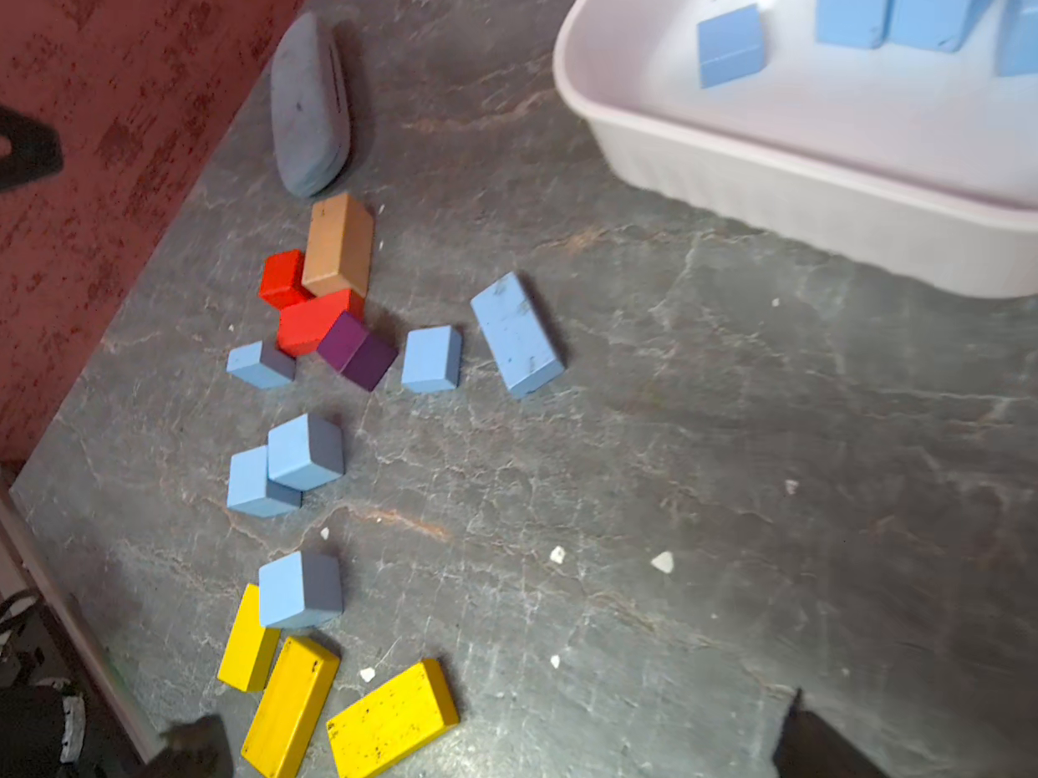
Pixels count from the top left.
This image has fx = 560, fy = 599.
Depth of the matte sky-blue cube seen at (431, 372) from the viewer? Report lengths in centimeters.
Roughly 31.1 centimetres

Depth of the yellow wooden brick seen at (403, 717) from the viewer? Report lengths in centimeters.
Roughly 25.7 centimetres

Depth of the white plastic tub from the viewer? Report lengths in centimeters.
Roughly 25.0 centimetres

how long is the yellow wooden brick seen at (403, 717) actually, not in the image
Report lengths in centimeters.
Roughly 6.3 centimetres

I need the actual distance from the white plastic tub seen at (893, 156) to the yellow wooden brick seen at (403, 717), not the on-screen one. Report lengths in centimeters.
Roughly 32.2 centimetres

